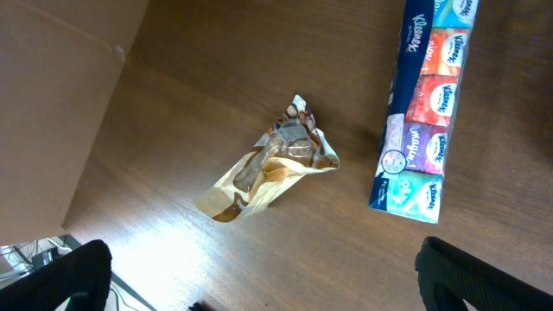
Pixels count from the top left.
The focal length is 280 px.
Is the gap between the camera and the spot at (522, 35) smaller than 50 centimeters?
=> yep
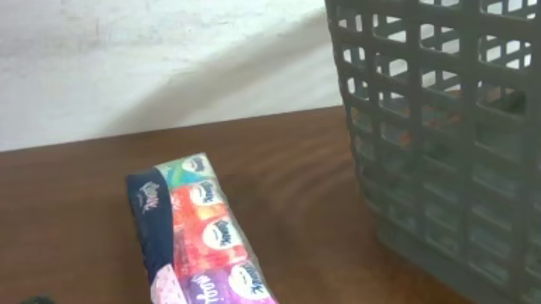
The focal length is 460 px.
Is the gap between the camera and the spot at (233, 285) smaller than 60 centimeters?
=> yep
